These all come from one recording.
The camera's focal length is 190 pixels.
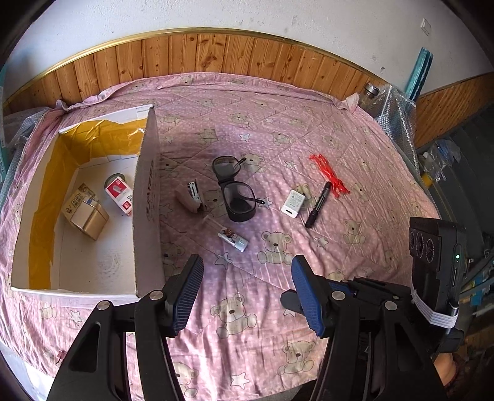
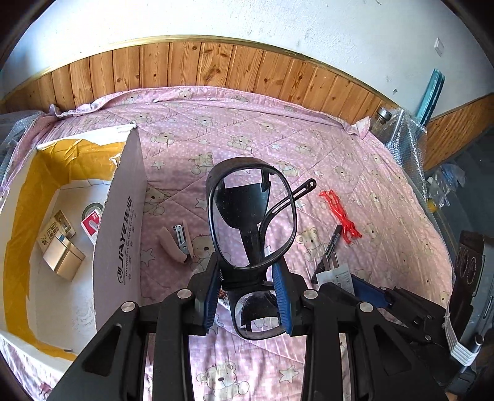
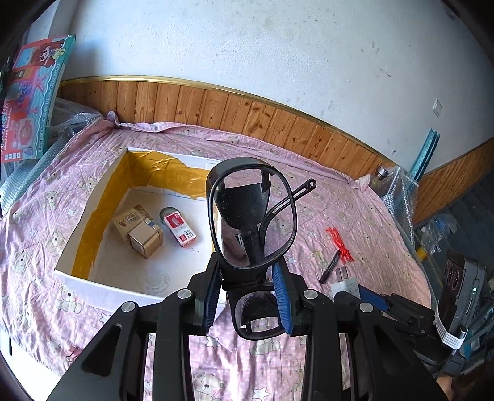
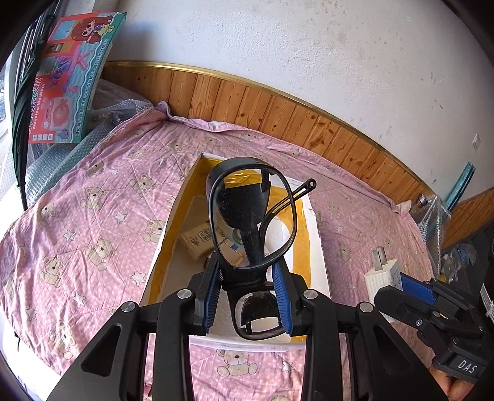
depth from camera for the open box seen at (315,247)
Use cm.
28
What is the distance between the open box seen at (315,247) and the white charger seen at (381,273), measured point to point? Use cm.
19
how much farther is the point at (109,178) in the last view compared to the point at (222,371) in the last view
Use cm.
15
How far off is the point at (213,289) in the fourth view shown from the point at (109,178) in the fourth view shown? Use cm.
42
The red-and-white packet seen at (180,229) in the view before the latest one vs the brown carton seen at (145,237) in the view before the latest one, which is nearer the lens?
brown carton
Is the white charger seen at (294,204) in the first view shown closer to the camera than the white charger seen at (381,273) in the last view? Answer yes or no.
No.
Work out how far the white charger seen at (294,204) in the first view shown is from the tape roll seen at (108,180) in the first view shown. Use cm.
36
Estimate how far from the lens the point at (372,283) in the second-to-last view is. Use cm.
44
